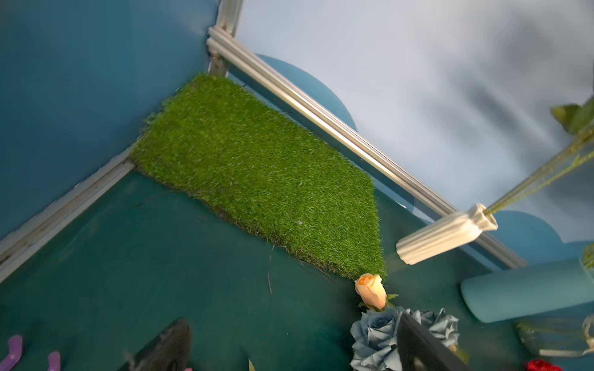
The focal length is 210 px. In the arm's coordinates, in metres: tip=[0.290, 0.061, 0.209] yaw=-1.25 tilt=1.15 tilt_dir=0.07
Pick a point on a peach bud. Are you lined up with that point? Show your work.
Peach bud: at (371, 290)
Spot straight below the gripper: (209, 342)
Gap right in the image ~ 0.227 m
Gap up in the image ~ 0.068 m
Image right, in the arm's axes = (cos(yaw), sin(yaw)) = (cos(-1.25), sin(-1.25)) = (0.315, -0.949)
Image up, in the arm's axes = (-sin(yaw), cos(yaw)) = (0.949, 0.315)
Move = gap right * image right + gap up * image up = 0.227 * (0.315, -0.949) + 0.068 * (0.949, 0.315) = (0.136, -0.194) m
Target = tip + move = (0.290, 0.061) + (0.136, -0.194) = (0.426, -0.133) m
Length of the move = sqrt(0.136**2 + (-0.194)**2) = 0.237 m
Lined up (within 0.02 m)? 0.237 >= 0.02, so no
